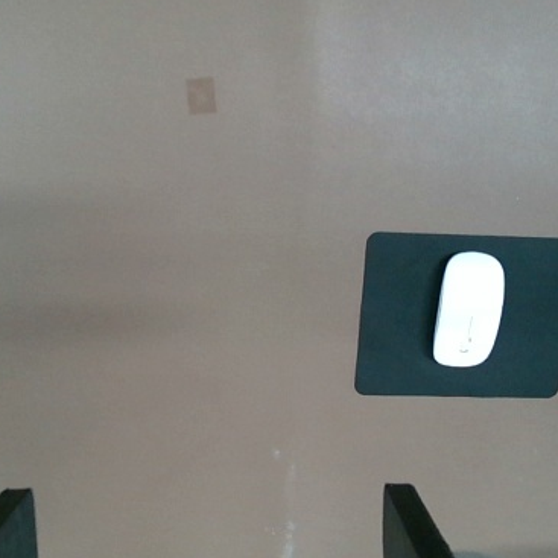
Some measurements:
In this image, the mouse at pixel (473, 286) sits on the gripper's right.
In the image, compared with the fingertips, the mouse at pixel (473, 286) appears higher.
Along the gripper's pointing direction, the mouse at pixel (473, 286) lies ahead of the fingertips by 0.385m.
